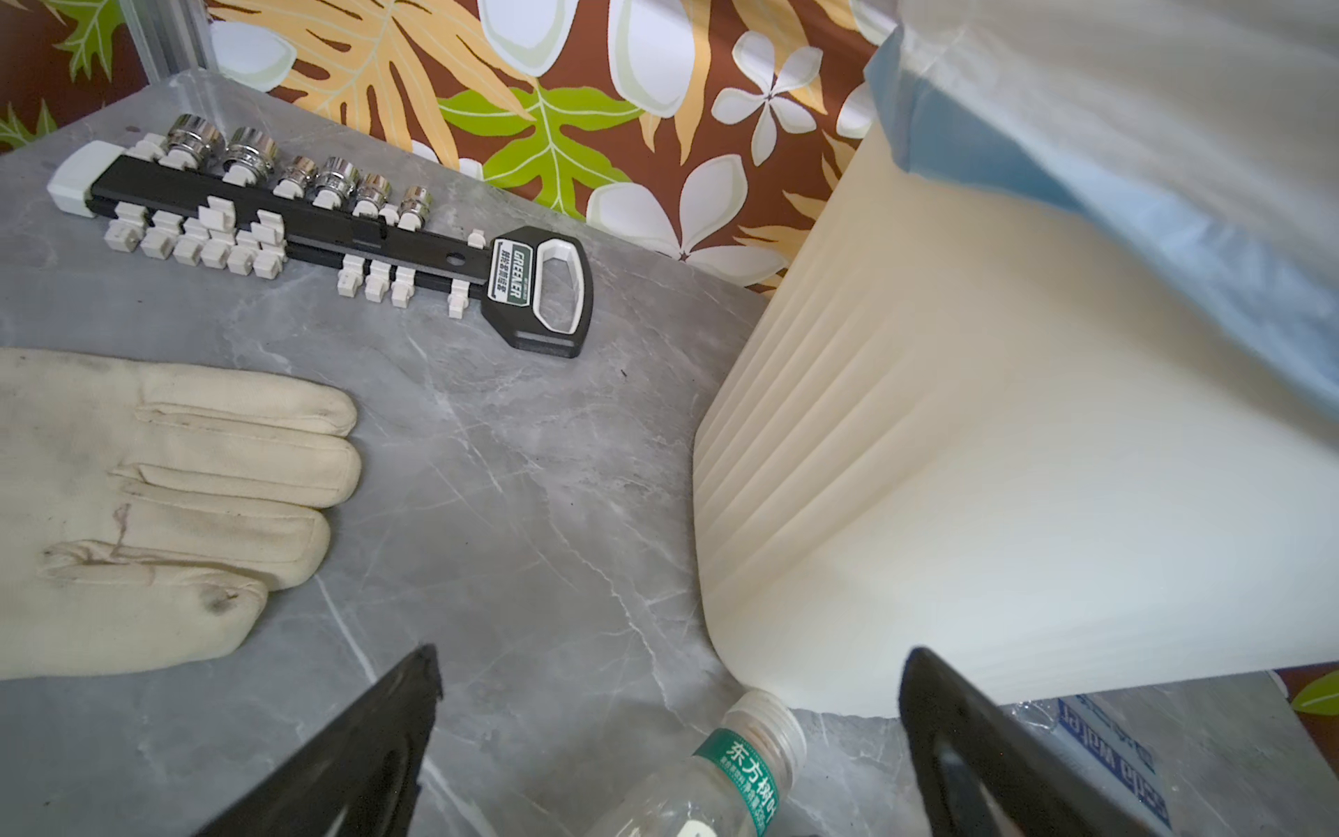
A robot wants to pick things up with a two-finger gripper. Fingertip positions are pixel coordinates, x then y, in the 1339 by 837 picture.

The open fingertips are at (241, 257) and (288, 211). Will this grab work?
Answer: Yes

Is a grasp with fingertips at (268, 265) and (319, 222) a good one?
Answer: No

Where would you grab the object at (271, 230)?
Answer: [[241, 245], [295, 225]]

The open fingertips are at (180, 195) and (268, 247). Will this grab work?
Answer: No

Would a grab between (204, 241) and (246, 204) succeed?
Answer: Yes

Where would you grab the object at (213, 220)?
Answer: [[204, 201], [234, 241]]

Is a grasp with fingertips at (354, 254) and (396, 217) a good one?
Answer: Yes

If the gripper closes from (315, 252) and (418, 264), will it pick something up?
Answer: No

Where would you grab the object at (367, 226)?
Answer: [[335, 216], [402, 245]]

